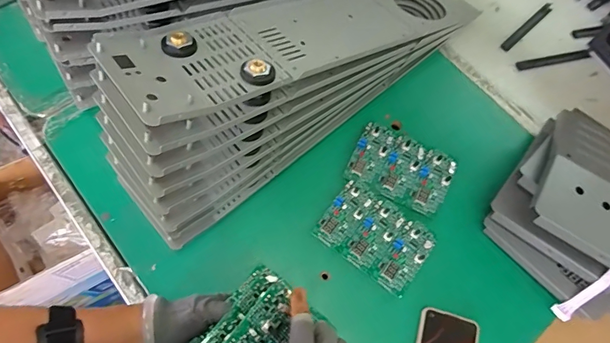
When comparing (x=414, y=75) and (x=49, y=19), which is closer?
(x=49, y=19)

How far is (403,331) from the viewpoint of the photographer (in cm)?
50.5

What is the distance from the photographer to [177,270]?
1.723ft

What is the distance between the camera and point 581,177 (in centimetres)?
47.7

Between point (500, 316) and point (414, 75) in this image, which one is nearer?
point (500, 316)

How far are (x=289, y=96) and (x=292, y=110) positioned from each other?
2.2 centimetres

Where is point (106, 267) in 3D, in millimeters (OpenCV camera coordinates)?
(-267, 129, 524)

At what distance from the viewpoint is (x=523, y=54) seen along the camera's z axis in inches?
27.07

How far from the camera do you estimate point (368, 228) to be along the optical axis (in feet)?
1.785

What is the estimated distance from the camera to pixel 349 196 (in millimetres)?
558

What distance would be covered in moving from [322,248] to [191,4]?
0.390m

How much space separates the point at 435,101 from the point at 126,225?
1.688 feet

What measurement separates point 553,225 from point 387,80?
316 millimetres

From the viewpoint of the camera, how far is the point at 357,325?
0.508 metres

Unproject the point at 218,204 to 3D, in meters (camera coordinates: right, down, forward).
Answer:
(-0.111, 0.042, 0.500)

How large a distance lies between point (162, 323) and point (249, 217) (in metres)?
0.188

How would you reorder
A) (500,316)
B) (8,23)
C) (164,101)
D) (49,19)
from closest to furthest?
(164,101) < (49,19) < (500,316) < (8,23)

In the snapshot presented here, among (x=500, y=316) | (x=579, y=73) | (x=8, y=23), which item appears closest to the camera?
(x=500, y=316)

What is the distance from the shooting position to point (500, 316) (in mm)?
528

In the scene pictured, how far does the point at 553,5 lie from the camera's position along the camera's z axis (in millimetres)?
732

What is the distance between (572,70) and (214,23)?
0.613m

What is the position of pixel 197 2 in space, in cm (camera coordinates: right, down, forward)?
(-15.2, -23.9, 54.9)

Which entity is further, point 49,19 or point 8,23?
point 8,23
